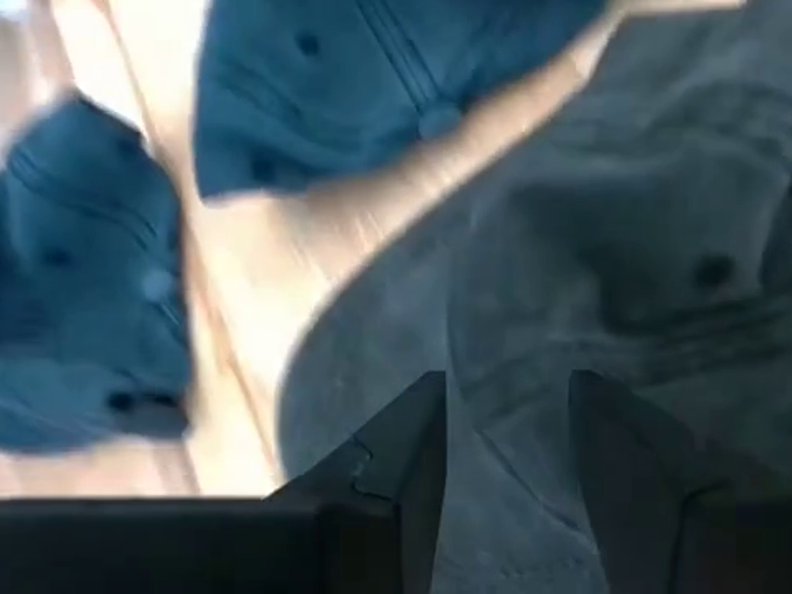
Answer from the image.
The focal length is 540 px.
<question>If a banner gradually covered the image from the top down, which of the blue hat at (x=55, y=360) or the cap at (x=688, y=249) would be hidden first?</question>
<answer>The cap</answer>
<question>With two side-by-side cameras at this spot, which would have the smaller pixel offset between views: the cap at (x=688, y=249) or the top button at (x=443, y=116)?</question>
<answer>The top button</answer>
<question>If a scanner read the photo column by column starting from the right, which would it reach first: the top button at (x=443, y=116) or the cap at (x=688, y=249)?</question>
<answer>The cap</answer>
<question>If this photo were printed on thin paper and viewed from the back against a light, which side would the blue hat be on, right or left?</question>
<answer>Right</answer>
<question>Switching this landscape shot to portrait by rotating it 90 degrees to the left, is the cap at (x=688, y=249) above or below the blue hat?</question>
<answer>Above</answer>
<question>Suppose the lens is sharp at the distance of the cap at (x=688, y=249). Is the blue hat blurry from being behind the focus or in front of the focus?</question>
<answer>Behind the focus</answer>
